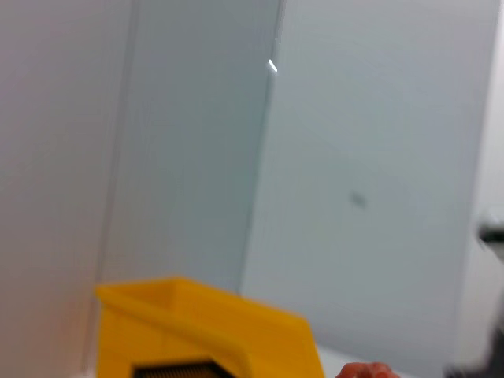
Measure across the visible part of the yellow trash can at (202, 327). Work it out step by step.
True span ≈ 21.7 cm
Edge pixels: (101, 327), (309, 327)
Span in pixels = 309 - 101 = 208 px
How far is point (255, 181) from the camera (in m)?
0.929
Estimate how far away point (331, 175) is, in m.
0.910
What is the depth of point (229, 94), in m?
0.795
